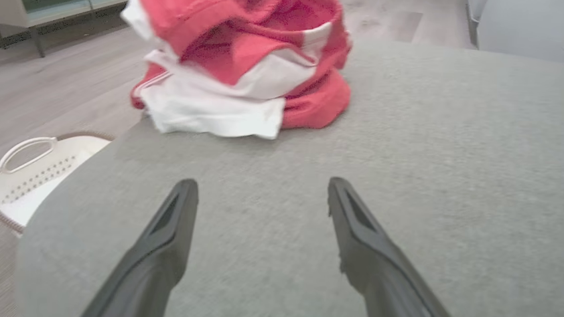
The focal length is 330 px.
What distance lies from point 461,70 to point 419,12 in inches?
84.96

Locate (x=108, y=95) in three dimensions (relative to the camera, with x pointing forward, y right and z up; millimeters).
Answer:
(1130, -618, 223)

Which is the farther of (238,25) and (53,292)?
(238,25)

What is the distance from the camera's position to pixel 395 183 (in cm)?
21.5

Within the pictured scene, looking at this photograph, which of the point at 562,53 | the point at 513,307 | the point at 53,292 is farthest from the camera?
the point at 562,53

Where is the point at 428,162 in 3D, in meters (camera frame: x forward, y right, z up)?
(0.229, 0.099, -0.003)

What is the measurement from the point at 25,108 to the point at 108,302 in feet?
4.270

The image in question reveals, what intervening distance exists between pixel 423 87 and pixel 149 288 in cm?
31.1

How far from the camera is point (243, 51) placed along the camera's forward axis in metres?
0.244

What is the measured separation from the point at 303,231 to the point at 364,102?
0.496 ft

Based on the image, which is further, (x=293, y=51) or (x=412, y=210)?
(x=293, y=51)

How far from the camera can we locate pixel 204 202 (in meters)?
0.211

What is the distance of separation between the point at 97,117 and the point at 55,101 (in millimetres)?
223

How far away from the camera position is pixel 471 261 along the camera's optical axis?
173 millimetres

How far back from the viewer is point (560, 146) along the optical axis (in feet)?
0.780

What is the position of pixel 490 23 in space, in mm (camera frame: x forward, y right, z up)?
(1165, 724, 469)

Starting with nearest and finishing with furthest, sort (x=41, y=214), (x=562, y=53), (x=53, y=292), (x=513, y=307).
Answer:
(x=513, y=307)
(x=53, y=292)
(x=41, y=214)
(x=562, y=53)

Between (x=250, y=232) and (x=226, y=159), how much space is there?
67 mm

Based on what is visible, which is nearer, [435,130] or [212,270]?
[212,270]

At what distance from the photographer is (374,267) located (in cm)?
7.7

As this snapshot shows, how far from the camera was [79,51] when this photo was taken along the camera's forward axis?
58.54 inches

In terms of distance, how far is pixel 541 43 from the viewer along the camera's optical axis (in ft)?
2.199

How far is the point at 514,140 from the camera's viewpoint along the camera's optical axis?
244 mm
